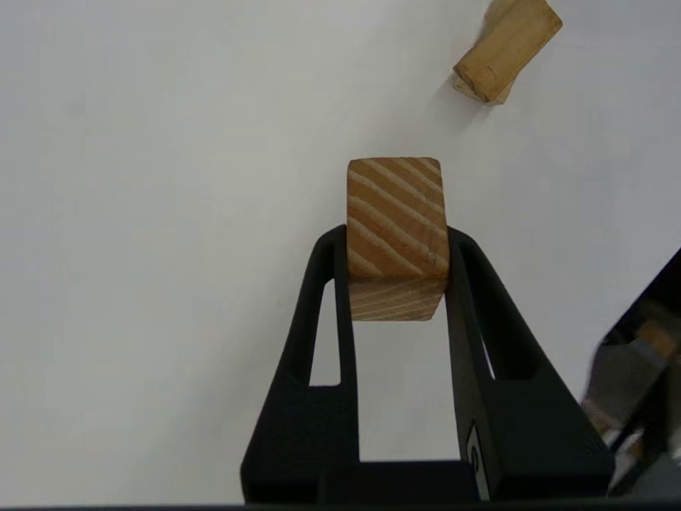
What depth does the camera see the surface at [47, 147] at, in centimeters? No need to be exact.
approx. 31cm
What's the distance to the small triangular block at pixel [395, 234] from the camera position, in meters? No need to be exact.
approx. 0.11m
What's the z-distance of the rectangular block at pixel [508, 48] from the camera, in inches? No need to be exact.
approx. 11in
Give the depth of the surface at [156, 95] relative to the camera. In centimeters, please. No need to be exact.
approx. 31cm
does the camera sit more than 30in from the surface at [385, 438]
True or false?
false
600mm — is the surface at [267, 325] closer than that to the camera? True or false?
true
